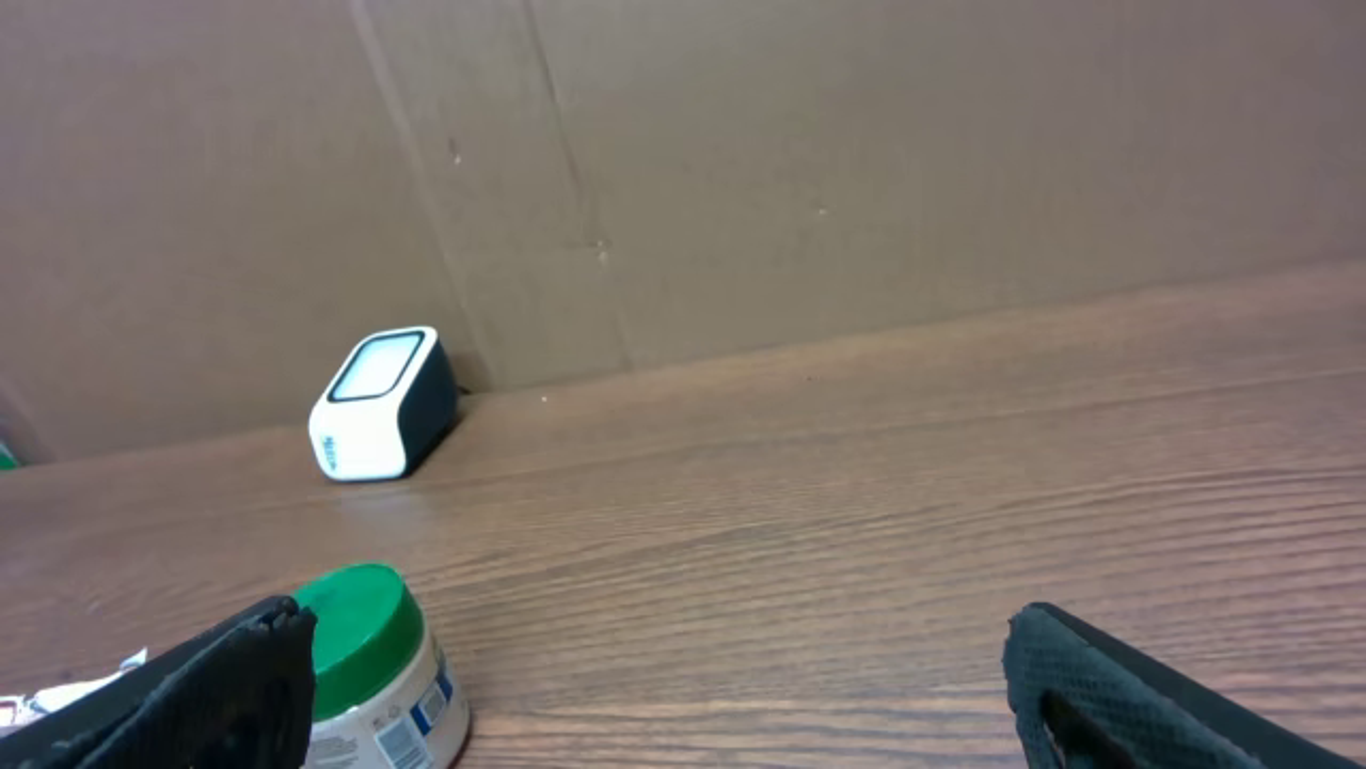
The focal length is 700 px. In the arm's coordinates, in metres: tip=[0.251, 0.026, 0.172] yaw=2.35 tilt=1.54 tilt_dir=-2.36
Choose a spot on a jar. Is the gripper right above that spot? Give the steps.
Jar: at (391, 712)
Going straight down, the gripper lands: below the image
Gap right in the image ≈ -0.150 m
Gap up in the image ≈ 0.119 m
Image right, in the arm's axes = (cos(yaw), sin(yaw)) = (cos(2.35), sin(2.35)) = (-0.703, 0.711)
Image up, in the arm's axes = (-sin(yaw), cos(yaw)) = (-0.711, -0.703)
Move = gap right × image right + gap up × image up = -0.150 × (-0.703, 0.711) + 0.119 × (-0.711, -0.703) = (0.021, -0.190) m
Target = tip + move = (0.251, 0.026) + (0.021, -0.190) = (0.272, -0.164) m
Length of the move = √(0.021² + (-0.190)²) = 0.191 m
Lined up (within 0.02 m)? 0.191 ≥ 0.02, so no
